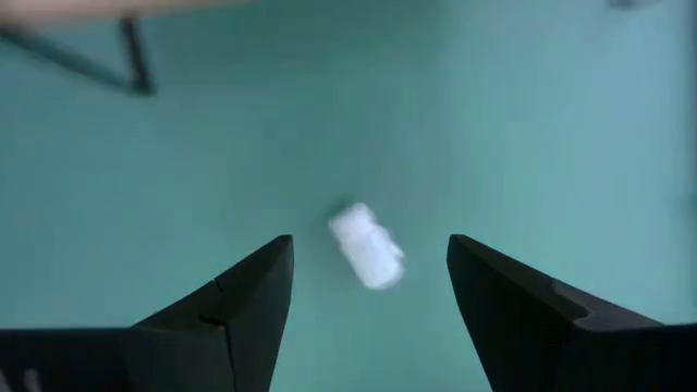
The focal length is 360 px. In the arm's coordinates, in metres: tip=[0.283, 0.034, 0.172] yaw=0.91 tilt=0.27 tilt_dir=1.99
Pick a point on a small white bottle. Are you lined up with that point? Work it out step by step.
Small white bottle: at (366, 245)
Where the gripper would land: (330, 191)
Gap right in the image ≈ 0.031 m
Gap up in the image ≈ -0.046 m
Image right, in the arm's axes = (cos(yaw), sin(yaw)) = (cos(0.91), sin(0.91)) = (0.614, 0.790)
Image up, in the arm's axes = (-sin(yaw), cos(yaw)) = (-0.790, 0.614)
Move = gap right · image right + gap up · image up = 0.031 · (0.614, 0.790) + (-0.046) · (-0.790, 0.614) = (0.055, -0.004) m
Target = tip + move = (0.283, 0.034) + (0.055, -0.004) = (0.338, 0.030) m
Length of the move = √(0.055² + (-0.004)²) = 0.055 m
Lined up (within 0.02 m)? 0.055 ≥ 0.02, so no
